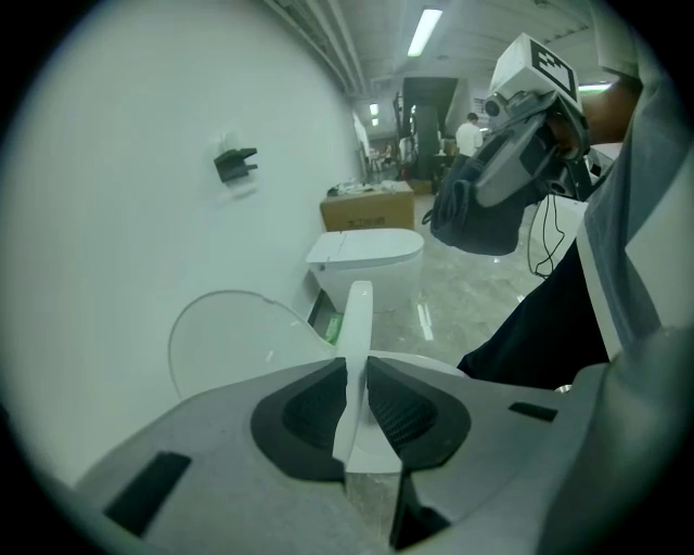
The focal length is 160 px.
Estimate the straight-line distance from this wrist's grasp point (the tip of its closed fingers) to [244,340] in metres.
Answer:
0.29

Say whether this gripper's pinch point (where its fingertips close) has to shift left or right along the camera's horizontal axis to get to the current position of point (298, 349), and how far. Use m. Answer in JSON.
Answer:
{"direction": "left", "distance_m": 0.156}

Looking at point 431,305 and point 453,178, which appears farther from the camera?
point 431,305

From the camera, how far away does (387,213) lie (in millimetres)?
1308

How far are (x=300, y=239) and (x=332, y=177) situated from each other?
110.8 cm

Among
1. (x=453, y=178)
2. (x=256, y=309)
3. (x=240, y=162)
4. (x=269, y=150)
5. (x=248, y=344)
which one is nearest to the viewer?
(x=453, y=178)

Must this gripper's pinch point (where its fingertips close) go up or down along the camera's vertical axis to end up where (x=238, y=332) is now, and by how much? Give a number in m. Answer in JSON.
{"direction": "down", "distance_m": 0.051}

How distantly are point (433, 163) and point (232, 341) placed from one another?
163.85 inches

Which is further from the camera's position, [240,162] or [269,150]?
[269,150]

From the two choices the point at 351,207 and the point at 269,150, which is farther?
the point at 351,207

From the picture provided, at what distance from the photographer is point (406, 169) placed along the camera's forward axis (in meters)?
3.53

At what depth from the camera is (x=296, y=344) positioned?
0.41m

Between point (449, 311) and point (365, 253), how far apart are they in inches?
27.93

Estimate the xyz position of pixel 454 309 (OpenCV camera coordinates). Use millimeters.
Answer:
(702, 220, 1023)

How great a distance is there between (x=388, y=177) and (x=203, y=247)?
4343 mm

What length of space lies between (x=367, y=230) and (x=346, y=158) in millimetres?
2120

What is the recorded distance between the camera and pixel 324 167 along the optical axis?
149.7 cm

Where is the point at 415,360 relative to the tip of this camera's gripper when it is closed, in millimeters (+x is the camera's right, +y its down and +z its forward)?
(188, 207, 356)

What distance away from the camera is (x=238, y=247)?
584 millimetres

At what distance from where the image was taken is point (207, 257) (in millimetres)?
452

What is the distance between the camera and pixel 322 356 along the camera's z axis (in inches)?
19.27

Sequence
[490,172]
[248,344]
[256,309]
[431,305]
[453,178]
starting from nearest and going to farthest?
[490,172], [453,178], [248,344], [256,309], [431,305]

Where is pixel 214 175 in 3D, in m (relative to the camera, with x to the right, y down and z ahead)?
(-0.521, -0.385, 0.442)

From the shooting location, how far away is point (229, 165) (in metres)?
0.47

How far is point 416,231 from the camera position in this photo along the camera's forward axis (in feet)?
6.34

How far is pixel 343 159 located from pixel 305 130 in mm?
1239

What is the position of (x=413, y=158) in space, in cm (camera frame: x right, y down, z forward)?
(144.9, -288.2, 332.0)
